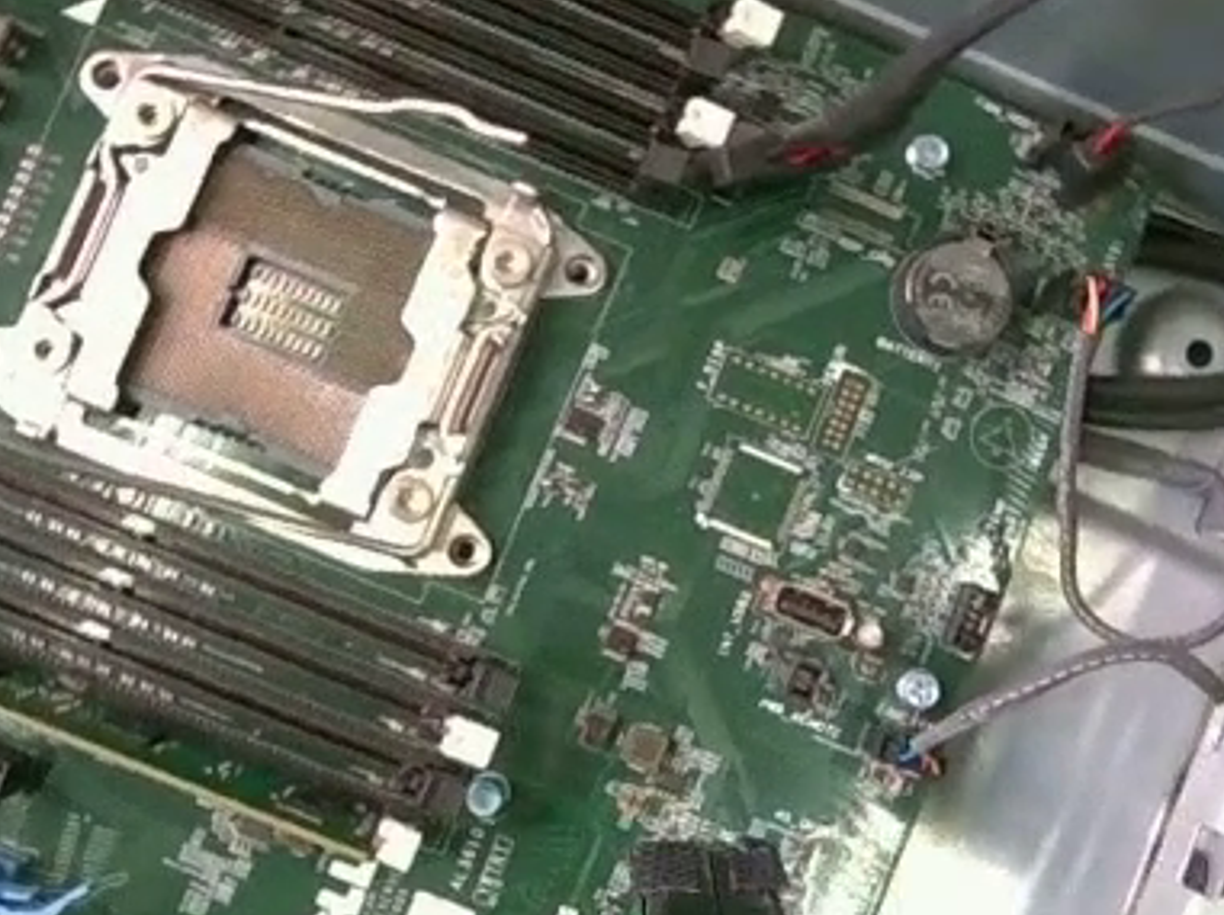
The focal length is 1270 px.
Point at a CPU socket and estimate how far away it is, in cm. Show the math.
Position in the image: (274, 319)
Endpoints: (72, 202), (506, 380)
Size in the image = sqrt((506 - 72)^2 + (380 - 202)^2) = 469 px
Physical size: about 8.4 cm
Distance = focal length * physical size / size in the image = 1270 * 8.4 / 469 = 22.7 cm
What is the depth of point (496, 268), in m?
0.228
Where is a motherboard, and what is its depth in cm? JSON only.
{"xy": [245, 502], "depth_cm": 23.0}
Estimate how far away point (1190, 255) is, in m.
0.257
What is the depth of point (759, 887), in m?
0.140
